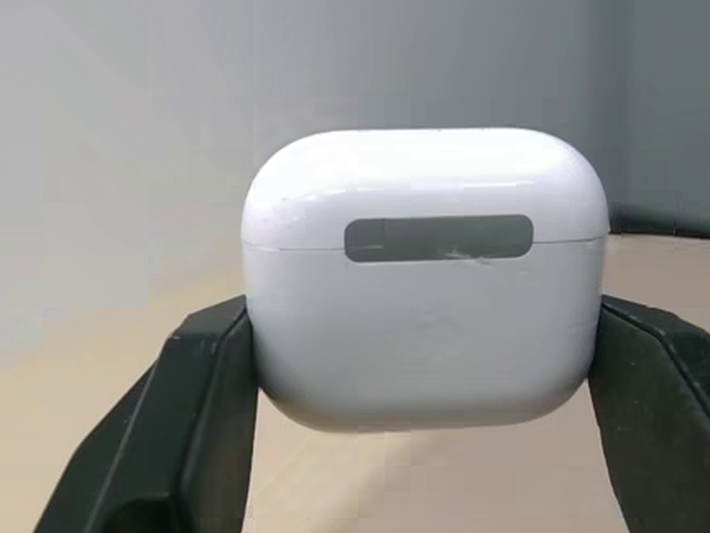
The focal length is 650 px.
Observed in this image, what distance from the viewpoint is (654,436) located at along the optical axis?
2.95 inches

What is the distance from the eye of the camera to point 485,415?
9.1 centimetres

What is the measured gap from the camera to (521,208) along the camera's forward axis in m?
0.083

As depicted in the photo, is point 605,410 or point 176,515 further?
point 605,410

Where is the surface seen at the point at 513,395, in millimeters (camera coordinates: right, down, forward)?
(22, 18, 89)

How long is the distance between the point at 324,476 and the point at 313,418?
0.309 meters

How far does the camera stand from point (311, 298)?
0.085 m

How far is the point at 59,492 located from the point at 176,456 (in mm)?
12

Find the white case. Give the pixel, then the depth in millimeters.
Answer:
(424, 277), 85 millimeters

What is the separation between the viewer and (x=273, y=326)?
8.7 centimetres

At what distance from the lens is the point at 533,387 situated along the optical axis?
0.088m

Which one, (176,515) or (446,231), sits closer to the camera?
(176,515)

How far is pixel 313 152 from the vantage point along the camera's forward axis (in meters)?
0.086

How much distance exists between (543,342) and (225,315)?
4.4 cm

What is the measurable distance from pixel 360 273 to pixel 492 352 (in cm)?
2.1

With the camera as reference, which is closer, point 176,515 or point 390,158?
point 176,515

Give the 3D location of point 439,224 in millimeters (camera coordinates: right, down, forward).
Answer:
(11, -5, 83)

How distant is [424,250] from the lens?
3.31 inches
